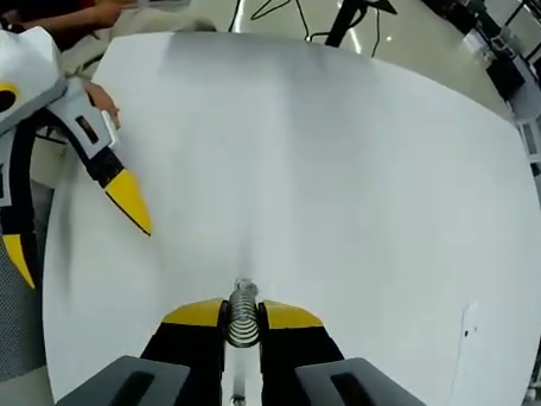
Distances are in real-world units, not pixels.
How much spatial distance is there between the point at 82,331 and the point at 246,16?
1963 millimetres

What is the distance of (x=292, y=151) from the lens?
28.7 cm

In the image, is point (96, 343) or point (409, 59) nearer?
point (96, 343)

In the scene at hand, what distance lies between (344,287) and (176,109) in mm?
283

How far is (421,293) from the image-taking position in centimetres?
27.3

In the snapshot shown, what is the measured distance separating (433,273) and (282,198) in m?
0.239

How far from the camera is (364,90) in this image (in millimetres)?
348

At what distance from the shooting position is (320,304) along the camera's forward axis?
0.244 meters

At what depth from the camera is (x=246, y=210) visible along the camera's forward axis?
0.256m

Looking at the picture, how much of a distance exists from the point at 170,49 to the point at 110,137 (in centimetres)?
24.3

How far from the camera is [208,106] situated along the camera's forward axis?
28.3 cm

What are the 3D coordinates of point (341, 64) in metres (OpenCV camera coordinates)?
(0.122, -0.223, 0.356)

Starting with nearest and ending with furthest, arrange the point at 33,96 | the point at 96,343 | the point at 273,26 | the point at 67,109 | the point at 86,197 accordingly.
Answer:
the point at 33,96, the point at 67,109, the point at 96,343, the point at 86,197, the point at 273,26

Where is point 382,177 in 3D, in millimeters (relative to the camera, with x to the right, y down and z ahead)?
(148, -32, 305)

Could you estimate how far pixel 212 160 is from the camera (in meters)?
0.264

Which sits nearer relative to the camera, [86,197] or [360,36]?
[86,197]

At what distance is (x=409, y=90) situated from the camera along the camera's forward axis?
1.247 feet

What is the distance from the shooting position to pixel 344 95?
13.14 inches

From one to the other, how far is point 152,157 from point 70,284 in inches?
6.72

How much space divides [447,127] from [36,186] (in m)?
0.654

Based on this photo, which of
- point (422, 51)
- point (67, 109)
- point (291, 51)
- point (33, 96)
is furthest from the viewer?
point (422, 51)

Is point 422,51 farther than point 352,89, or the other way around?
point 422,51

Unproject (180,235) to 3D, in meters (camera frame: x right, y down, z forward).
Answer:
(-0.087, 0.033, 0.235)
